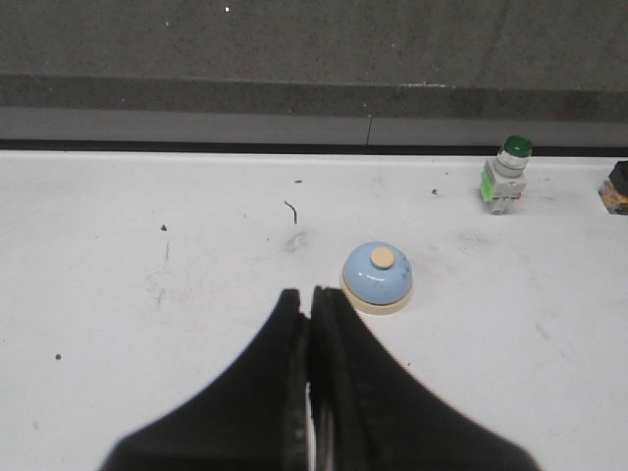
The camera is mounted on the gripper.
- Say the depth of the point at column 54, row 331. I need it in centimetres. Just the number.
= 38.5
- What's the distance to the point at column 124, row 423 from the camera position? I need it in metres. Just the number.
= 0.340
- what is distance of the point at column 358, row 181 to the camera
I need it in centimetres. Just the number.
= 52.0
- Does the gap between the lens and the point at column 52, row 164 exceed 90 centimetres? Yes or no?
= No
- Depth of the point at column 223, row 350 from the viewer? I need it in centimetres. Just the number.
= 38.0
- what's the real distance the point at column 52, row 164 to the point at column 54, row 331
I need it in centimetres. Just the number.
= 20.6
